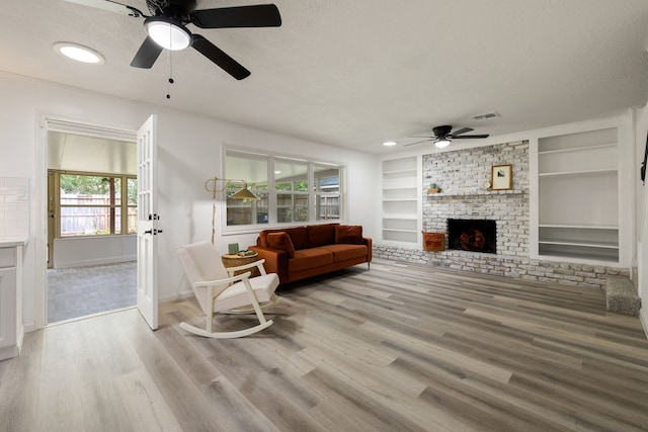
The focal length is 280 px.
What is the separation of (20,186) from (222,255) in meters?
2.16

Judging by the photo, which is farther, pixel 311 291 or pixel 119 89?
pixel 311 291

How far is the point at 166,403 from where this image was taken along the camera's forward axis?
175 cm

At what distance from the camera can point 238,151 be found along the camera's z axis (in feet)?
14.7

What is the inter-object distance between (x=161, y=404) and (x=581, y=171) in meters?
6.06

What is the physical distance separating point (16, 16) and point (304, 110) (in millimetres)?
2646

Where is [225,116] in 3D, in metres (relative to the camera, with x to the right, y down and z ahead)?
(-1.44, -1.45, 4.04)

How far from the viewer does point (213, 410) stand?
169cm

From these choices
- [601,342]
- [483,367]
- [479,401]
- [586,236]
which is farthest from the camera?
[586,236]

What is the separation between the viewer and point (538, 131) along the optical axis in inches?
186

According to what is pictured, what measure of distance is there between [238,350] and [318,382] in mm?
832

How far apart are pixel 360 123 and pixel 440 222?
116 inches

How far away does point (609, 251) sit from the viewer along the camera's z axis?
4.54 meters

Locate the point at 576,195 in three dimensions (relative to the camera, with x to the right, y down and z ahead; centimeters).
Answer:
(427, -34, 469)

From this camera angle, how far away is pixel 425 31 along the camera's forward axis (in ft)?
6.89

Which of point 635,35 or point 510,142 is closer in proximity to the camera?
point 635,35

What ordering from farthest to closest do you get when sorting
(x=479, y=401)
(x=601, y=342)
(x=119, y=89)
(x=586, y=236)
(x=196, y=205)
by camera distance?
(x=586, y=236) → (x=196, y=205) → (x=119, y=89) → (x=601, y=342) → (x=479, y=401)

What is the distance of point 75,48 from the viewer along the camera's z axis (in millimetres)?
2258

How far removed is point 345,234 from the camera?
17.8 ft

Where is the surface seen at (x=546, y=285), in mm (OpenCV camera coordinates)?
(3452, 1085, 4305)

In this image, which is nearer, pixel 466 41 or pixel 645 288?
pixel 466 41

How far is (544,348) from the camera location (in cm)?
239

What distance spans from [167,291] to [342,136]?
3784mm
